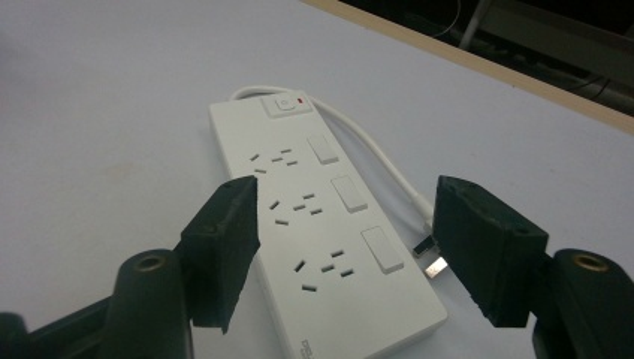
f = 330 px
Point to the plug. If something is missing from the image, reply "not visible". (432, 267)
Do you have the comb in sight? No.
